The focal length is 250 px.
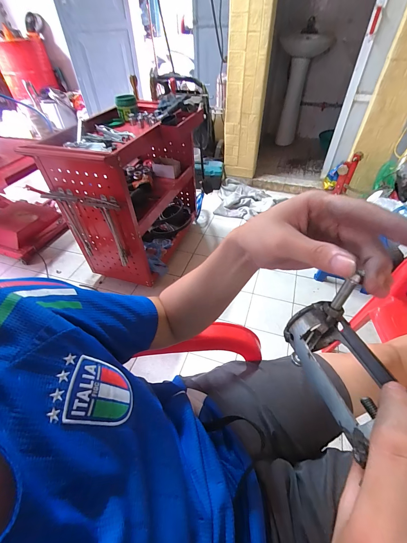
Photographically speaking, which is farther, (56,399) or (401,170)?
(401,170)

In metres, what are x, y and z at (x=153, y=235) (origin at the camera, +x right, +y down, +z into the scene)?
(-0.286, -0.208, 1.428)

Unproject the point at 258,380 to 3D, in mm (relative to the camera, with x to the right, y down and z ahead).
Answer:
(107, 210, 478)

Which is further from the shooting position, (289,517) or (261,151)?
(261,151)

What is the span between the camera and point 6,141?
1.293 metres

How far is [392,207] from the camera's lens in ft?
4.052

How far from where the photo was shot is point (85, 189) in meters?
0.878

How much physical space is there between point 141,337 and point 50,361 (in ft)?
0.476

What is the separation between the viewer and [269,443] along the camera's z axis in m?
0.407

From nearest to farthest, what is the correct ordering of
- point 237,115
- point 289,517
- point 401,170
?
point 289,517
point 401,170
point 237,115

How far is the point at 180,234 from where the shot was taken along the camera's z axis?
1.410 metres

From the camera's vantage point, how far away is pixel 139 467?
25.0 centimetres

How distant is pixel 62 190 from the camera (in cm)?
91.6

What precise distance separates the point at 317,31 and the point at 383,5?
753mm

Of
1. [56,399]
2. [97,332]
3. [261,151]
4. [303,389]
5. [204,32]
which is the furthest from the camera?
[261,151]

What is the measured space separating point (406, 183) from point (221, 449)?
5.280 ft

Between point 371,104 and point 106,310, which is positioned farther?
point 371,104

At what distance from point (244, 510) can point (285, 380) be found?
20.7 centimetres

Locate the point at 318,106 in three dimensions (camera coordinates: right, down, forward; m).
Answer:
(0.976, -1.396, 2.107)

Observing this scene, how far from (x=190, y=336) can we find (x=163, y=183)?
1093 mm

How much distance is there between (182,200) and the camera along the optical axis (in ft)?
5.059

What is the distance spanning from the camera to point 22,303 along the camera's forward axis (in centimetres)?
22.9

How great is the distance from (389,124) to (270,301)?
119.6cm
